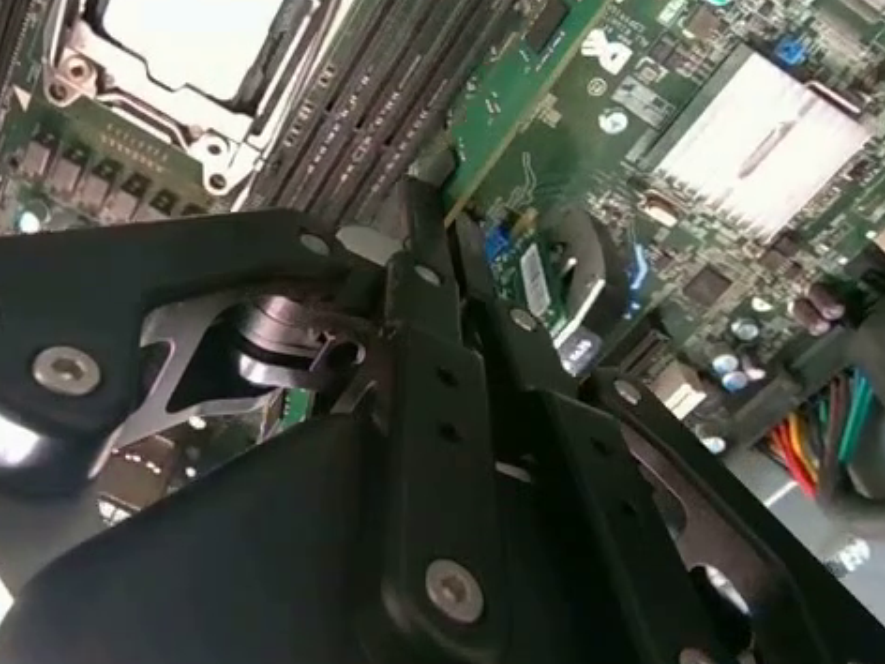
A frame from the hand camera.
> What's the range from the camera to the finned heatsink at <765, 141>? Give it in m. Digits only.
0.208
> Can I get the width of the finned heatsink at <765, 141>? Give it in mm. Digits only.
46
